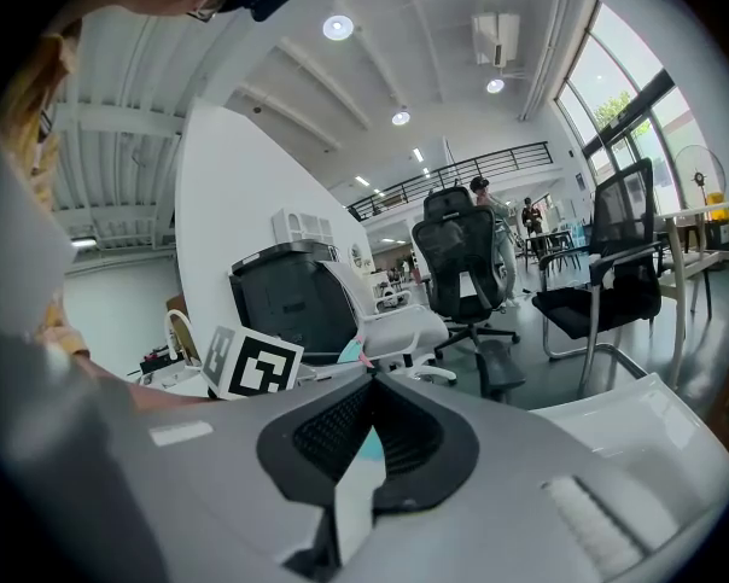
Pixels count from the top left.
Could you estimate how far pixel (303, 152) is from the camera? about 5.17 m
Find the depth of pixel (284, 283). about 0.88 m
For this image, is pixel (371, 316) less than 2 m away from the camera? yes
I'd like the distance from the camera to pixel (324, 179). about 6.07 m
Is pixel (435, 232) farther from the camera than pixel (373, 140), or is it the other way around? pixel (373, 140)
What's the depth of pixel (401, 118) in this frame? about 3.60 m
